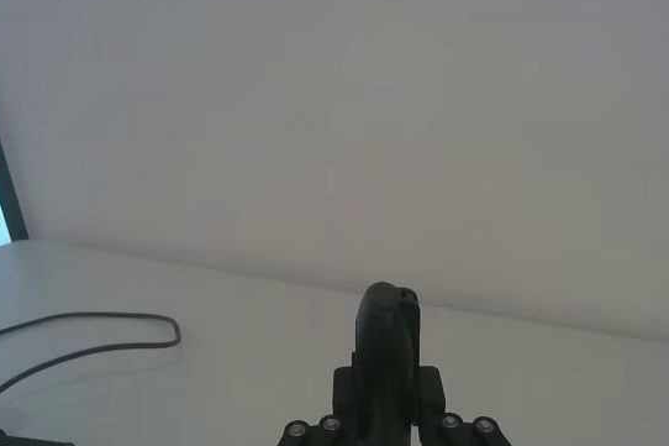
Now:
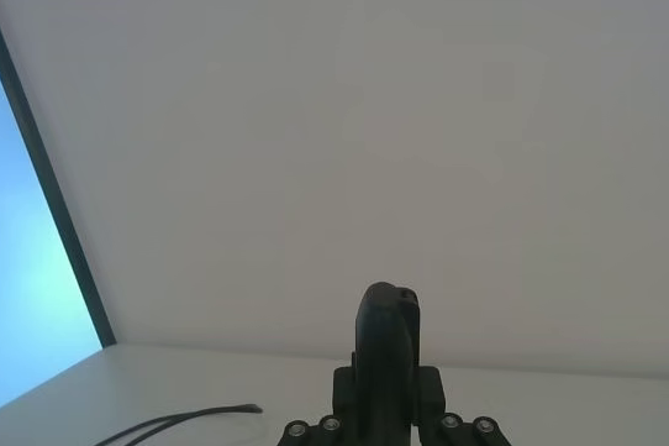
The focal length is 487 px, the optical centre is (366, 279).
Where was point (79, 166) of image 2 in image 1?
out of view
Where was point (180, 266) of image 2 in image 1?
[109, 163]
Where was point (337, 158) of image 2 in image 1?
[296, 67]
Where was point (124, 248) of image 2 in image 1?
[44, 135]
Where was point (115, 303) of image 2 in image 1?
[29, 196]
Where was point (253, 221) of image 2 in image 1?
[196, 124]
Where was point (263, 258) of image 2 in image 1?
[202, 167]
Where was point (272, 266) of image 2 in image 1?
[211, 176]
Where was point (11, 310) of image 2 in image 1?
out of view
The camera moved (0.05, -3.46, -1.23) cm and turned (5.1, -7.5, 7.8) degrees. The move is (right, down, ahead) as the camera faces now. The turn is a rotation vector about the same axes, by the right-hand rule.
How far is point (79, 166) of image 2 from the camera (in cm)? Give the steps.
Same point in image 1: out of view, so can't triangulate
Depth by eye ≈ 70.8 cm
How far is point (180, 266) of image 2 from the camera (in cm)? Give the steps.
Same point in image 1: (109, 163)
Lens distortion: small
With the camera's turn undone = (109, 163) rotated by (-5.1, 7.5, -7.8) degrees = (179, 242)
Shift in y = 242 − 266 = -24 px
Pixels from centre = 242 − 279 = -37 px
Depth = (focal length × move down − pixels from centre × move ahead) / shift = (487 × (-3.46) − (-37) × (-1.23)) / (-24) = (-1685.02 − 45.51) / (-24) = -1730.53 / (-24) = 72.1 cm
